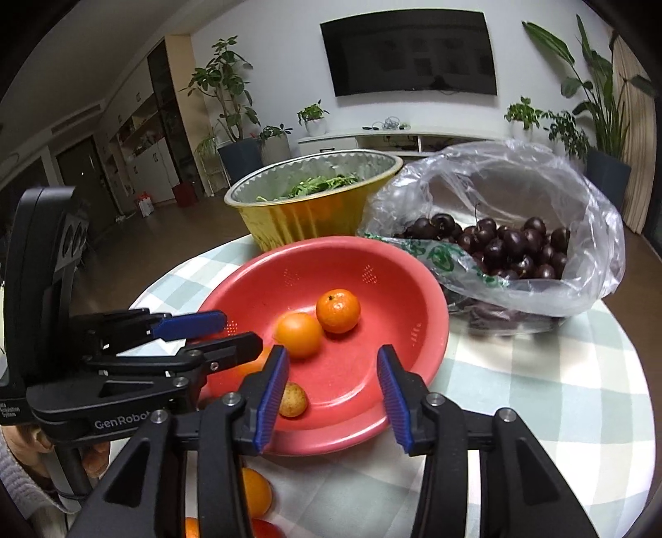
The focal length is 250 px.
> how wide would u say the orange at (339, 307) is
~0.038 m
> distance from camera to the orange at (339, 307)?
~0.213 m
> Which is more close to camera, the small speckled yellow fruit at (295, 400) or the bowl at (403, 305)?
The small speckled yellow fruit
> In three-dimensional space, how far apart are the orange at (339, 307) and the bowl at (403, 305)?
~0.054 m
